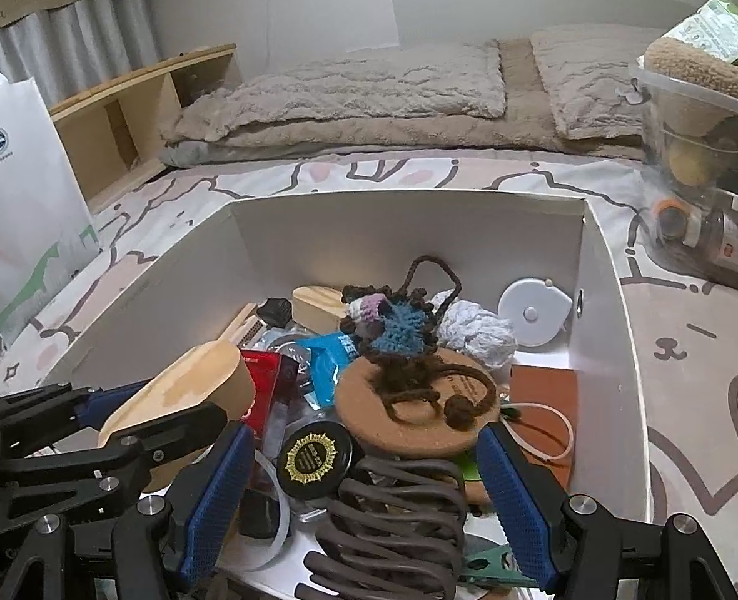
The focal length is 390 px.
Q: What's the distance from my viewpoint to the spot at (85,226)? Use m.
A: 0.534
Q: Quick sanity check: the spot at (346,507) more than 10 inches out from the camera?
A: no
